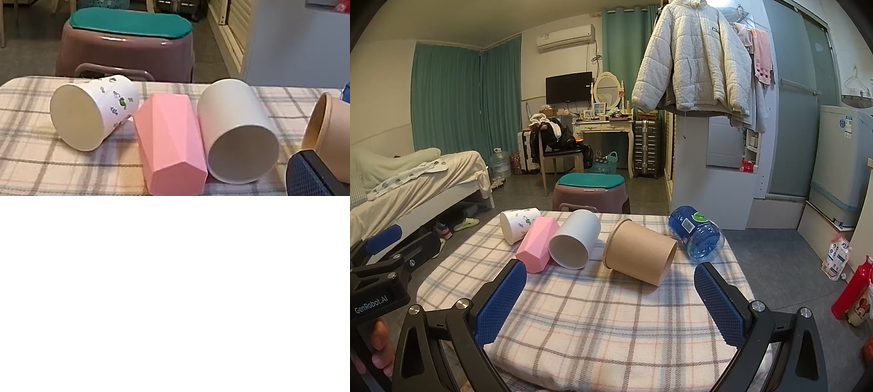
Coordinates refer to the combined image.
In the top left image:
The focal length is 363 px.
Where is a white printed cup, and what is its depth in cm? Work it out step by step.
Location: (92, 117)
Endpoints: (90, 79), (100, 144)
Span in the image = sqrt((100 - 90)^2 + (144 - 79)^2) = 66 px
Actual span ≈ 6.5 cm
Distance = focal length * actual span / span in the image = 363 * 6.5 / 66 = 35.8 cm
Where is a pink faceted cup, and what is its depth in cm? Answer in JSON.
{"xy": [172, 155], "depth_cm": 28.8}
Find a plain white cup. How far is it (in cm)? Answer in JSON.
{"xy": [236, 132], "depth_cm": 30.4}
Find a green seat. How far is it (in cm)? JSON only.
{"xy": [131, 23], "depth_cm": 91.0}
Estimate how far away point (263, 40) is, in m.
1.330
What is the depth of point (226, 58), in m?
1.831
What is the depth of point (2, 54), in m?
1.836
